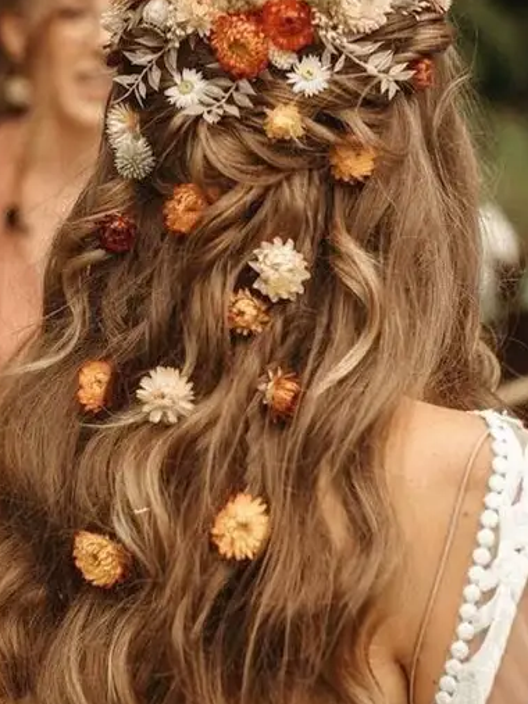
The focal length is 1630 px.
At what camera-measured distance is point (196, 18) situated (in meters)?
1.53

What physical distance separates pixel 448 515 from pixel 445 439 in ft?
0.23

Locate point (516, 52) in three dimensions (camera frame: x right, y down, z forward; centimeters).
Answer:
(85, -101, 552)

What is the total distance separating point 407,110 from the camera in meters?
1.57

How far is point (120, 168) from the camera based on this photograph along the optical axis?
5.23ft

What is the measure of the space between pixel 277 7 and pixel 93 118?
1.56m

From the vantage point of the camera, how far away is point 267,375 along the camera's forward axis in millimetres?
1522

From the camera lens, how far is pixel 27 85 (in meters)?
3.21

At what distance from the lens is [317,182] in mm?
1527

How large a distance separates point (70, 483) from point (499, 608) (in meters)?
0.45

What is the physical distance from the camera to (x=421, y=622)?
1494mm

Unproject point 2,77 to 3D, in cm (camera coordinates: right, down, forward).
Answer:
(-54, -56, 332)

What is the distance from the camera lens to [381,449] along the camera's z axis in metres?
1.49

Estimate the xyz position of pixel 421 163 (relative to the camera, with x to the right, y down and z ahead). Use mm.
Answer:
(152, -182, 1568)

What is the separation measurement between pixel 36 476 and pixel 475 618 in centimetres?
49

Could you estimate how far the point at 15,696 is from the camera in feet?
5.70

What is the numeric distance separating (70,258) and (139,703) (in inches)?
18.1

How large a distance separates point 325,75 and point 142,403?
1.18ft
